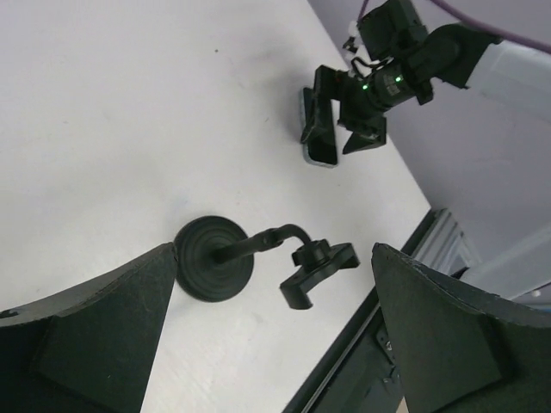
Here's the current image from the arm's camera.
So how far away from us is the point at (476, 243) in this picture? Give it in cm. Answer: 80.1
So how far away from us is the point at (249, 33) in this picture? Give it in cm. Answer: 58.4
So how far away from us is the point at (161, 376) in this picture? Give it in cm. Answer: 37.6
